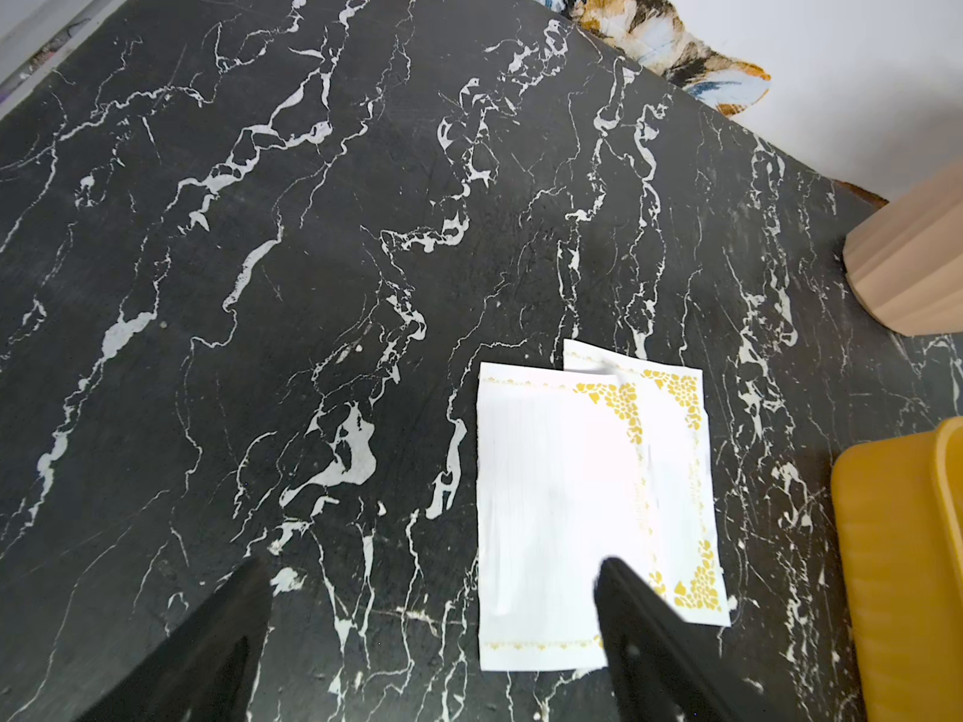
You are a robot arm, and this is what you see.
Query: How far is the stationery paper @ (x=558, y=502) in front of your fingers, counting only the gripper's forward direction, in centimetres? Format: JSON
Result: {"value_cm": 10.2}
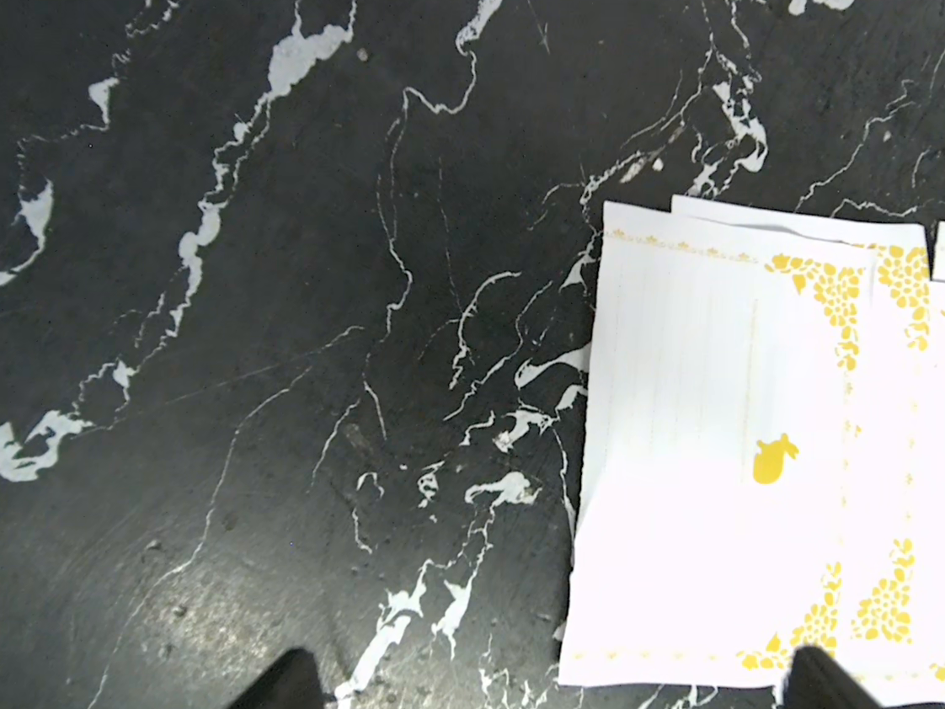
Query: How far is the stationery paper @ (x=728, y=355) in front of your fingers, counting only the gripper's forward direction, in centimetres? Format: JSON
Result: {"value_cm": 10.8}
